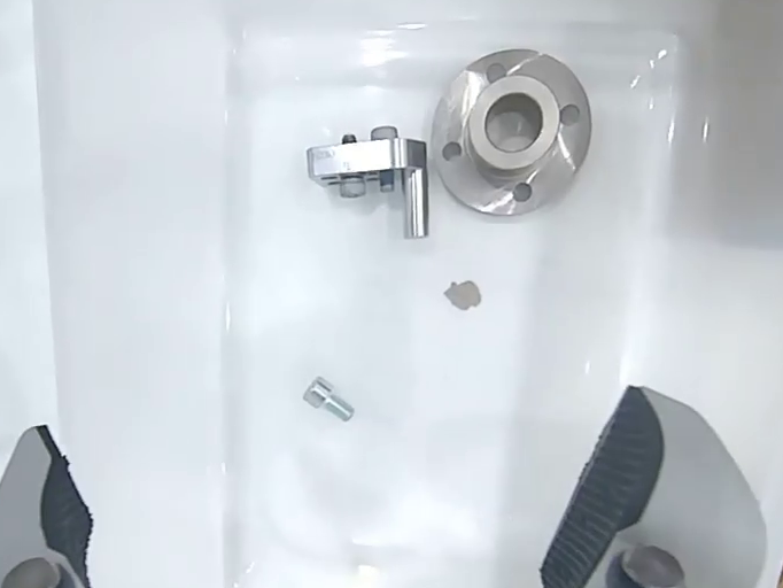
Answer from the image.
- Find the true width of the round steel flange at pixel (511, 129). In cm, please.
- 5.8 cm
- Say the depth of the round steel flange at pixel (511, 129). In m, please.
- 0.201 m
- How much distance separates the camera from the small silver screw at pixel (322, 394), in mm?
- 242 mm
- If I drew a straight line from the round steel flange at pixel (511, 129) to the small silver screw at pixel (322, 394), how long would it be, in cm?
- 13.1 cm
